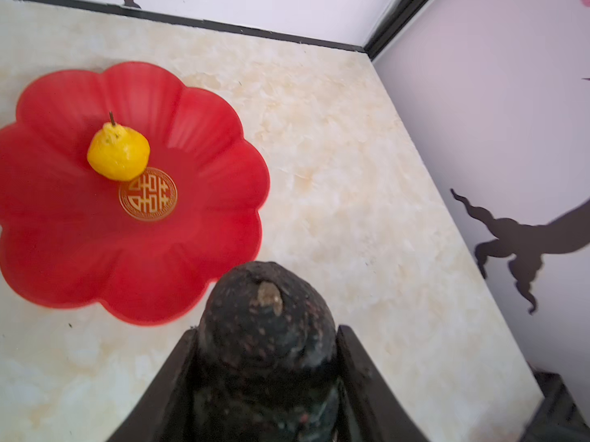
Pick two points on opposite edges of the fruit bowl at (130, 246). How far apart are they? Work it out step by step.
Real size: about 23.0 cm
Edge pixels: (95, 301), (142, 63)
Apparent size = sqrt((142 - 95)^2 + (301 - 63)^2) = 243 px
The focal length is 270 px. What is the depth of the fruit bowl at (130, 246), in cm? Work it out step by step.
Distance from the camera = focal length * real size / apparent size = 270 * 23.0 / 243 = 25.6 cm
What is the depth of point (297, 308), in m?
0.08
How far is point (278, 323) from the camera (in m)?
0.07
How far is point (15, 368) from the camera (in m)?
0.21
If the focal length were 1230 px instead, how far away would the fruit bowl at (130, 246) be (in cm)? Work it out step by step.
Distance from the camera = focal length * real size / apparent size = 1230 * 23.0 / 243 = 116.4 cm
